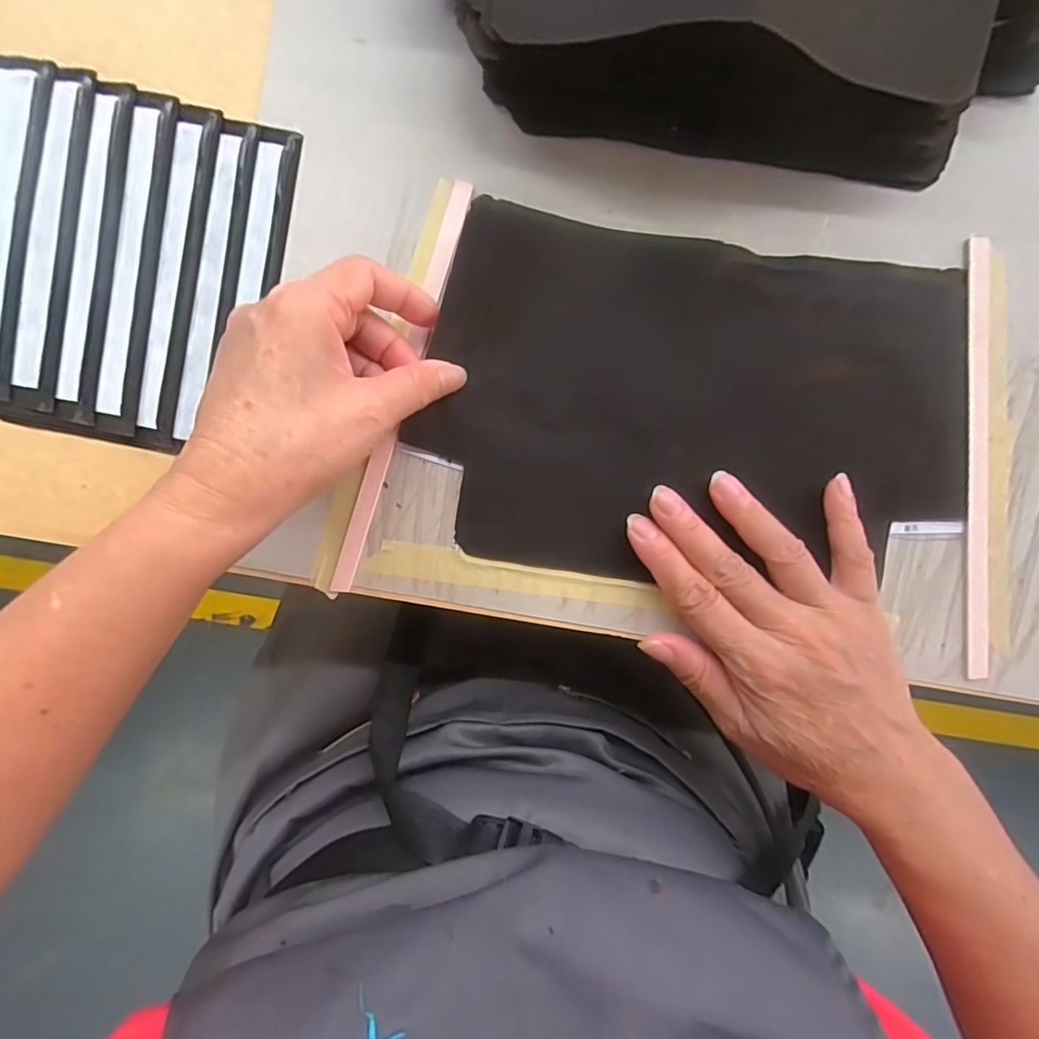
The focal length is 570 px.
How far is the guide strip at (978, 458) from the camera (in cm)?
28.3
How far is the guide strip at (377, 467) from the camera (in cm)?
29.4
